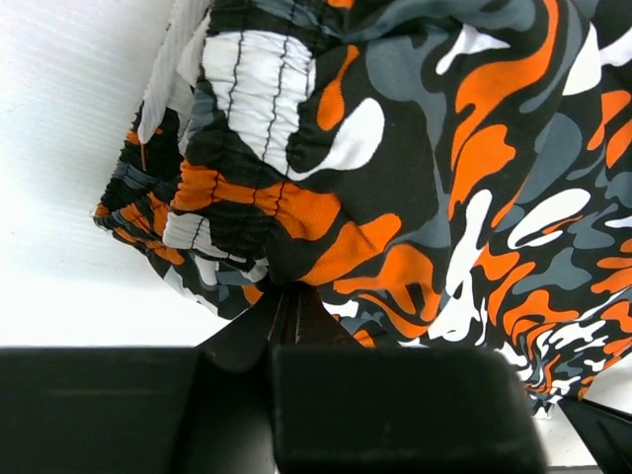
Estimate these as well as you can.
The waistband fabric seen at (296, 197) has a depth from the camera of 12 cm.
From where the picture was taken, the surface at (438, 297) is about 15 cm away.
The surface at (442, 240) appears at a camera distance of 14 cm.
